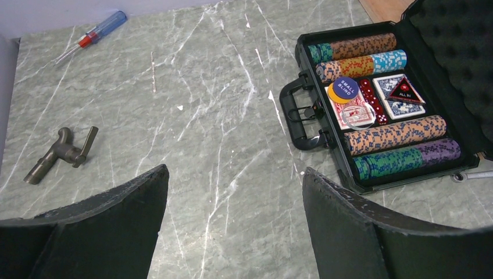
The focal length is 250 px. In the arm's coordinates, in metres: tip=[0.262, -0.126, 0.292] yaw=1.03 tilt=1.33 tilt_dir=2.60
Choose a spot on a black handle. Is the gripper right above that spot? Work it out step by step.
Black handle: at (303, 143)
Going straight down, the gripper lands at: (236, 226)
Gap right in the picture ≈ 0.113 m
Gap up in the picture ≈ 0.136 m
Picture right, in the arm's axes = (cos(yaw), sin(yaw)) = (cos(1.03), sin(1.03)) = (0.515, 0.857)
Picture up, in the arm's axes = (-sin(yaw), cos(yaw)) = (-0.857, 0.515)
Move = gap right × picture right + gap up × picture up = 0.113 × (0.515, 0.857) + 0.136 × (-0.857, 0.515) = (-0.058, 0.167) m
Goal = tip + move = (0.262, -0.126) + (-0.058, 0.167) = (0.204, 0.041) m
Distance to move = √((-0.058)² + 0.167²) = 0.177 m
Lined up (within 0.02 m)? 0.177 ≥ 0.02, so no
